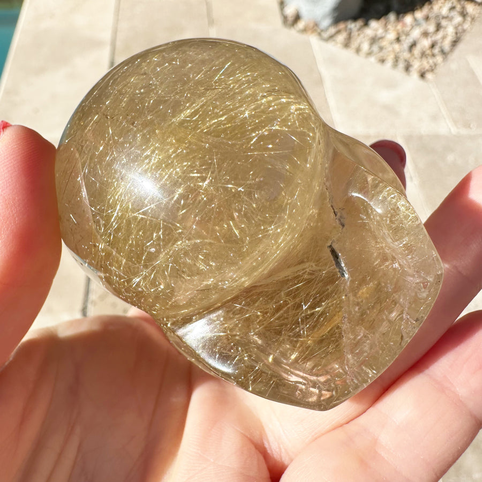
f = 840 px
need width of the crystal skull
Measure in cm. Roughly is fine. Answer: approx. 5 cm
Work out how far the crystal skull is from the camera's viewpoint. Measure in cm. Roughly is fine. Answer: approx. 14 cm
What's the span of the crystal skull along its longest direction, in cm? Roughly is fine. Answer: approx. 7 cm
